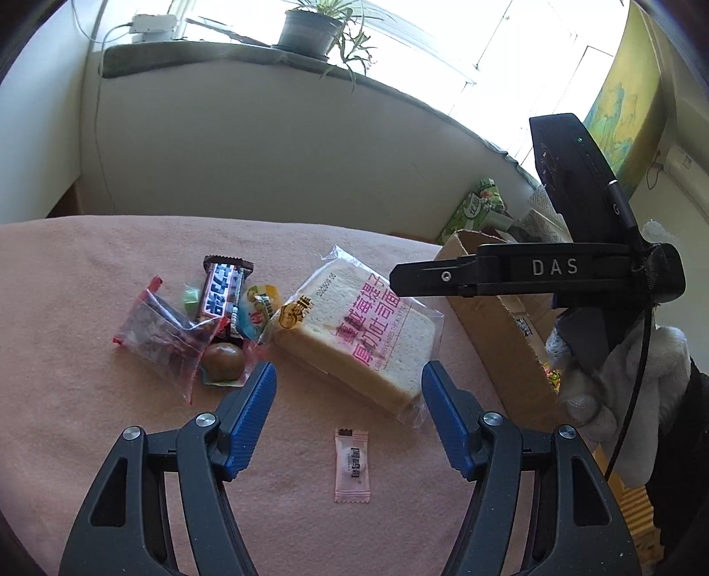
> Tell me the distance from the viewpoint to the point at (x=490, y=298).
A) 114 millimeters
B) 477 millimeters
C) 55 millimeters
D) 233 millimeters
D)
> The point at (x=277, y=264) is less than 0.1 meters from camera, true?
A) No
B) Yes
A)
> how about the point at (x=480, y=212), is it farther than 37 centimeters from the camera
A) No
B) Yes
B)
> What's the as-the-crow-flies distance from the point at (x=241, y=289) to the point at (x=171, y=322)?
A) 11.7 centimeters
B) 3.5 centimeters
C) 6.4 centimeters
C)
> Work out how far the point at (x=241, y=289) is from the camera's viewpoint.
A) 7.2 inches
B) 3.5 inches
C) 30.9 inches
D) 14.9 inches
A)
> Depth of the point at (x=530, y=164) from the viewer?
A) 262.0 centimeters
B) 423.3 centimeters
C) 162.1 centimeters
C)
